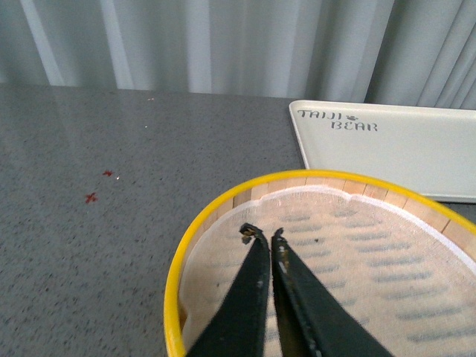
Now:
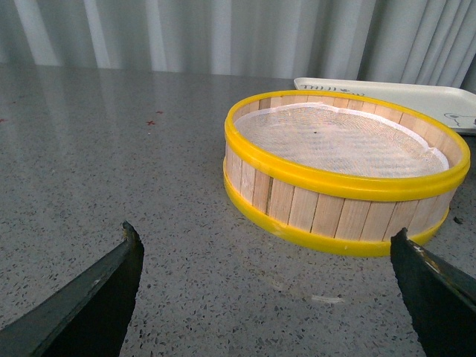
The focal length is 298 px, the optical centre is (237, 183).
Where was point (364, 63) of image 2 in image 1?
[375, 79]
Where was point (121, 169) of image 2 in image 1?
[19, 319]
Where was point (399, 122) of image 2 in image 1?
[443, 231]
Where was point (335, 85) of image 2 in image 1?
[341, 109]
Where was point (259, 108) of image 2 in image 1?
[234, 205]
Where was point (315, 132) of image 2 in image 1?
[317, 240]
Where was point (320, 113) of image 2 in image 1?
[324, 200]
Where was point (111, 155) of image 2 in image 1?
[14, 282]
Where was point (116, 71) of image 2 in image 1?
[72, 91]
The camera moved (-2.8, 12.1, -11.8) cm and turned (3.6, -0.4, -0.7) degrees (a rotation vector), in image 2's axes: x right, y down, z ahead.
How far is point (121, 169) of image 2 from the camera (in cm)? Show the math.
Match in image 1: (19, 319)
Lens distortion: small
With the camera's turn undone = (19, 319) rotated by (-3.6, 0.4, 0.7) degrees = (14, 339)
Disparity in y = 339 - 169 = 170 px
Pixels from centre = 339 - 183 = 156 px
Depth = (focal length * move down - pixels from centre * move ahead) / disparity = (298 * 12.1 - 156 * (-11.8)) / 170 = (3605.8 - (-1840.8)) / 170 = 5446.6 / 170 = 32.0 cm
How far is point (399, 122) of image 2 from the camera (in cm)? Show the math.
Match in image 1: (443, 231)
Lens distortion: small
With the camera's turn undone = (443, 231) rotated by (-3.6, 0.4, 0.7) degrees = (448, 253)
Disparity in y = 253 - 122 = 131 px
Pixels from centre = 253 - 183 = 70 px
Depth = (focal length * move down - pixels from centre * move ahead) / disparity = (298 * 12.1 - 70 * (-11.8)) / 131 = (3605.8 - (-826)) / 131 = 4431.8 / 131 = 33.8 cm
